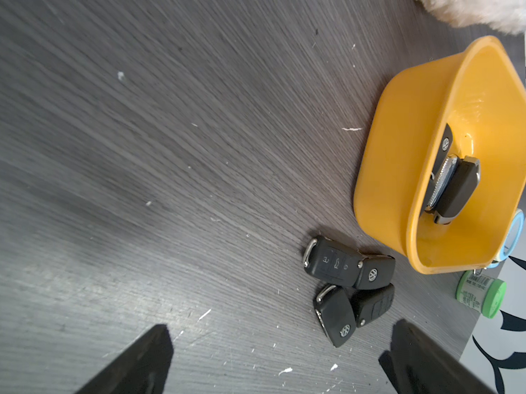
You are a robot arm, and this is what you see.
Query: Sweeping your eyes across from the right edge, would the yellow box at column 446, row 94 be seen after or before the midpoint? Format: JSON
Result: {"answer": "before"}
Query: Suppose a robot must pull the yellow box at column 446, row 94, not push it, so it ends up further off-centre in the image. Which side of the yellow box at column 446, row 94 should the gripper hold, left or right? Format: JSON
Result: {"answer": "right"}
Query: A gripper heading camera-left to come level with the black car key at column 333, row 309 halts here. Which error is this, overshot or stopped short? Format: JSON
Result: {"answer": "overshot"}
